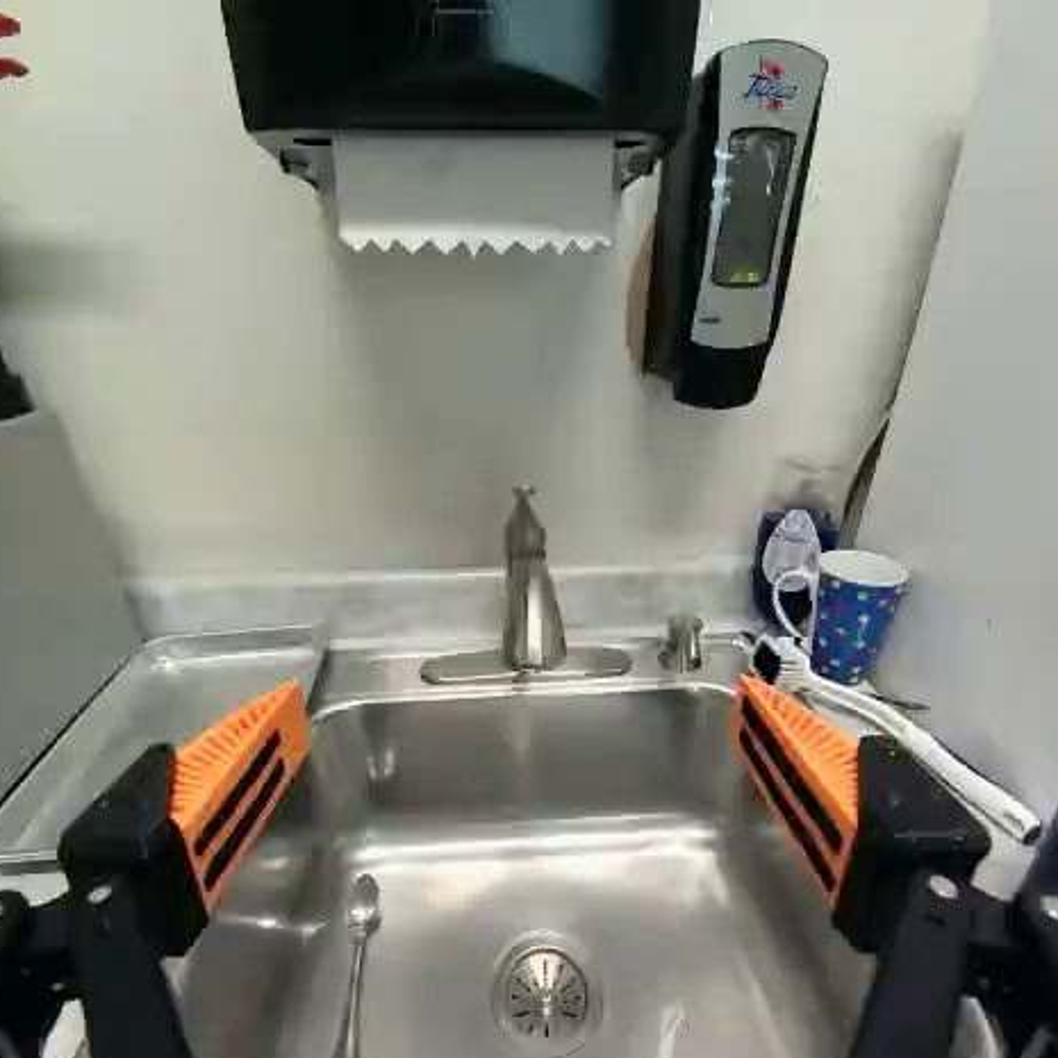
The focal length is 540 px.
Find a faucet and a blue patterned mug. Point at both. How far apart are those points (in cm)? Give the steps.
Faucet: pixel (531, 604), depth ≈ 43.1 cm
Blue patterned mug: pixel (861, 585), depth ≈ 57.4 cm
Offset in the image plane ≈ 35.4 cm
Depth offset = 57.4 − 43.1 = 14.3 cm
Straight-line distance = √(offset in the image plane² + depth offset²) = √(35.4² + 14.3²) = 38.2 cm
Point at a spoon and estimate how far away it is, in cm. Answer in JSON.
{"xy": [365, 911], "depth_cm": 60.2}
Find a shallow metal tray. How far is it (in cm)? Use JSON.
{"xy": [178, 683], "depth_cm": 66.3}
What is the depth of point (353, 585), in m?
0.71
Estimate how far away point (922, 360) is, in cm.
57.4
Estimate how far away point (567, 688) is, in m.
0.65
